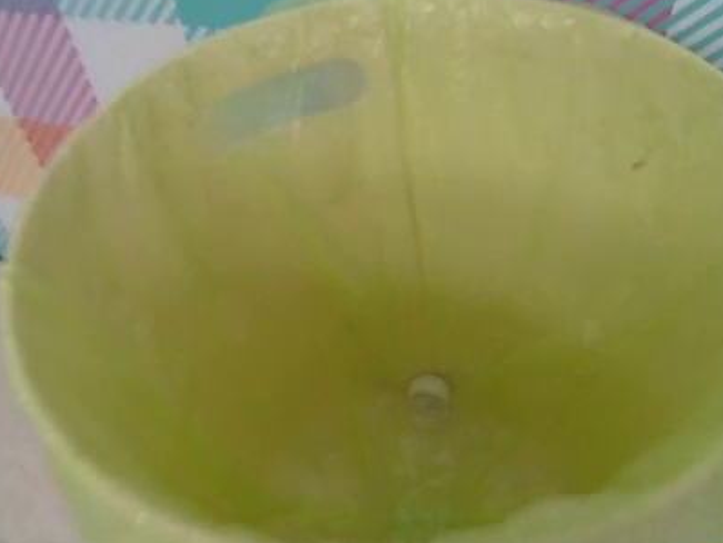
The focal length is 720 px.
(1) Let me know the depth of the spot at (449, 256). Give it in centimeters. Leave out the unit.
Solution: 42.3
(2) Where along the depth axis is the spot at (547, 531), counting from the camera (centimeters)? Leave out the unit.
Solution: 16.2
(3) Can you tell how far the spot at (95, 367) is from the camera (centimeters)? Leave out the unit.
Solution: 27.1
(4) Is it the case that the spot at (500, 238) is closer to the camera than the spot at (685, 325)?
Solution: No
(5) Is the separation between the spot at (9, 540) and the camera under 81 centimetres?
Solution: Yes
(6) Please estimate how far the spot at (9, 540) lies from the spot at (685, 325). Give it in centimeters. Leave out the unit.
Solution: 45.3
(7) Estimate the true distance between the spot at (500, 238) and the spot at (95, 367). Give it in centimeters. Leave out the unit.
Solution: 22.8
